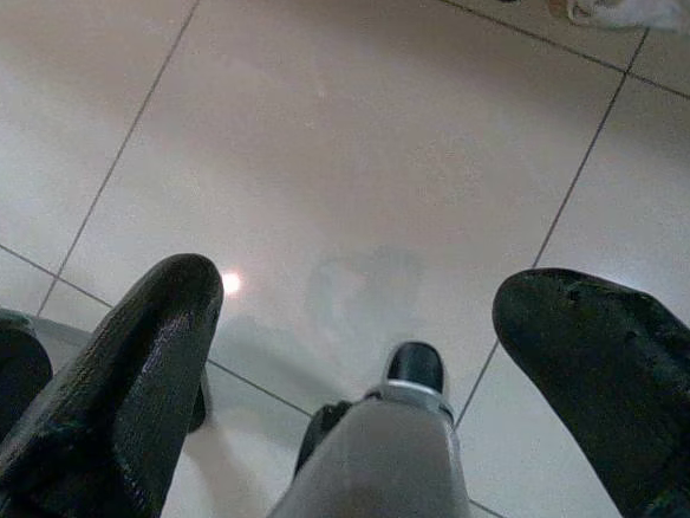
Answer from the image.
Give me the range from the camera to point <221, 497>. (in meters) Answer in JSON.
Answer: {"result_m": 0.631}
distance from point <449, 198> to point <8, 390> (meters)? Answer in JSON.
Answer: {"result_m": 0.485}
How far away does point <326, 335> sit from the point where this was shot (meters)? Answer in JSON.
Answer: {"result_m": 0.610}
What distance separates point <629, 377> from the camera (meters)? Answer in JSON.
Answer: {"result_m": 0.069}
